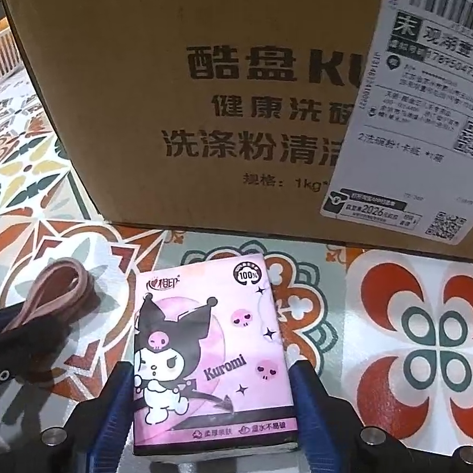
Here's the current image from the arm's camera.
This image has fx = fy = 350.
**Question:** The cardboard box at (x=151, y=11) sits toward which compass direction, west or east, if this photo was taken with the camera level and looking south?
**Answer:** east

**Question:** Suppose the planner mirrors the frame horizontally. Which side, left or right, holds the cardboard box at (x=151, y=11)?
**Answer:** right

